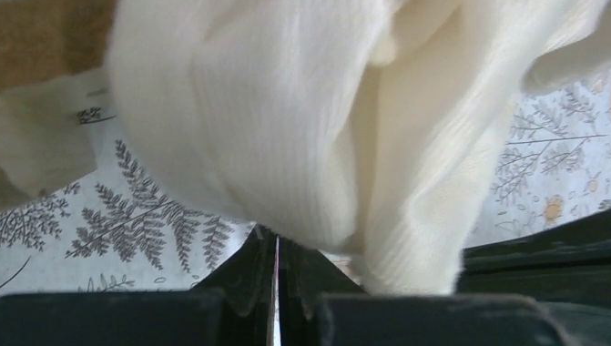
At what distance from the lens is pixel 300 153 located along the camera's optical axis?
6.2 centimetres

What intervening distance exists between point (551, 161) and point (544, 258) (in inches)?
9.14

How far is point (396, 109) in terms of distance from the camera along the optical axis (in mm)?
64

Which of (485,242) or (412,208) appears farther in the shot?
(485,242)

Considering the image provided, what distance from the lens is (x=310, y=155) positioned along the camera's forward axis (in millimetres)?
61

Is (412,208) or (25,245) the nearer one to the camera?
(412,208)

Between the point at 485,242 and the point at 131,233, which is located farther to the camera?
the point at 485,242

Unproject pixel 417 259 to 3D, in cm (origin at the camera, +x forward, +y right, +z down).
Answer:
(7.4, 2.1, 1.6)

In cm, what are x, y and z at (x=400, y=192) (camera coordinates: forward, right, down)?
(6.8, 1.6, 0.3)

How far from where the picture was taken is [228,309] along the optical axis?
3.8 cm

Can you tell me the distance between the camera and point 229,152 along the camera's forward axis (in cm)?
6.2

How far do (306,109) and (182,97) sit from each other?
0.73 inches

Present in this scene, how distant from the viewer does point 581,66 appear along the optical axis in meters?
0.179

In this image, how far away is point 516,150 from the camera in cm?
27.4

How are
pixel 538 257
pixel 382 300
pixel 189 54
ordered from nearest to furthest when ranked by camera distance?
pixel 382 300 < pixel 189 54 < pixel 538 257

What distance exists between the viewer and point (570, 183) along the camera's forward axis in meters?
0.299

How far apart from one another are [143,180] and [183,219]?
0.026 meters

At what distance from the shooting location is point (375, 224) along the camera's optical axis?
7.1cm

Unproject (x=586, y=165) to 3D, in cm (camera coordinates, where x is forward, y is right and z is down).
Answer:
(30.6, 21.5, -0.6)

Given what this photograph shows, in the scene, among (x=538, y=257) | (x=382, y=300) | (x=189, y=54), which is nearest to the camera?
(x=382, y=300)

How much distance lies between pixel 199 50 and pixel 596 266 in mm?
95

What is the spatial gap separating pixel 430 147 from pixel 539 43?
2.3 cm

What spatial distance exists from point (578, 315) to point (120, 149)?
0.169 meters
